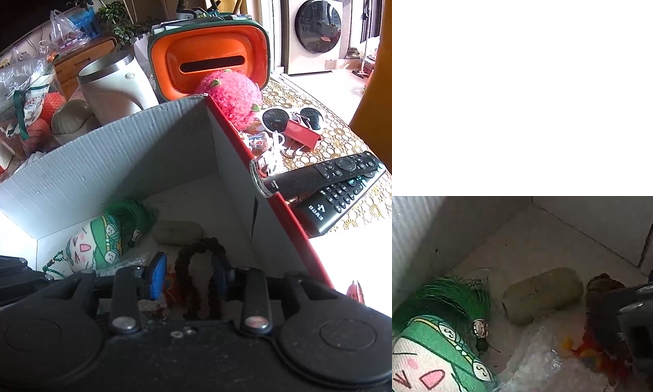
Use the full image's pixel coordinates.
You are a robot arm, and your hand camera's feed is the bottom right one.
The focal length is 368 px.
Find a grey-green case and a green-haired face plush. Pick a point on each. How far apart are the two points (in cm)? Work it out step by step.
Grey-green case: at (542, 294), depth ≈ 22.2 cm
Green-haired face plush: at (430, 372), depth ≈ 16.7 cm
Difference in the image plane ≈ 6.8 cm
Depth difference = 22.2 - 16.7 = 5.5 cm
Distance = √(difference in the image plane² + depth difference²) = √(6.8² + 5.5²) = 8.7 cm
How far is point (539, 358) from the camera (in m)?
0.184
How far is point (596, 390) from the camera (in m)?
0.185
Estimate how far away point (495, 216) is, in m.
0.247
